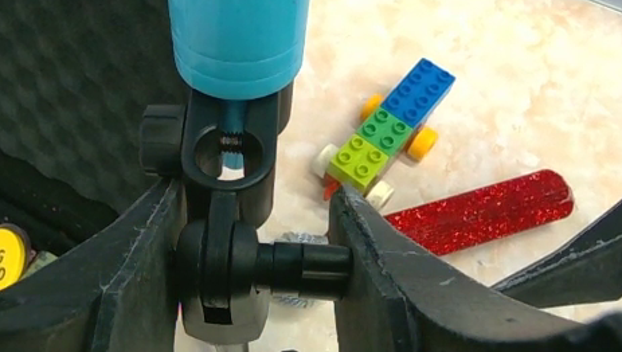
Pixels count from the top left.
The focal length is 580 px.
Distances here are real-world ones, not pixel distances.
straight-line distance the point at (468, 15) to the point at (462, 144) = 14.8 cm.
true distance the toy-brick car at pixel (384, 129) to the point at (572, 249) = 20.3 cm.
